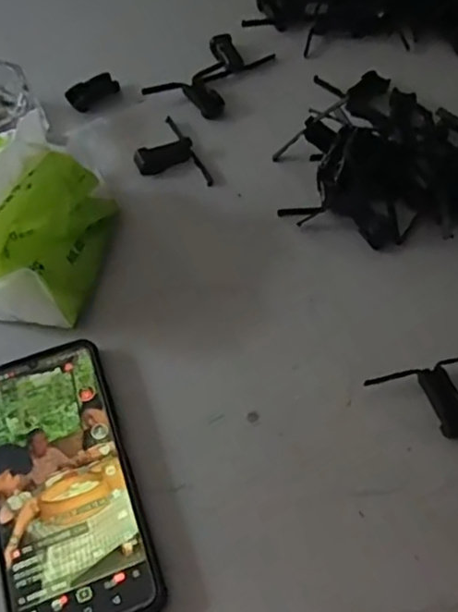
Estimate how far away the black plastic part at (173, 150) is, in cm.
51.7
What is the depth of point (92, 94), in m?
0.555
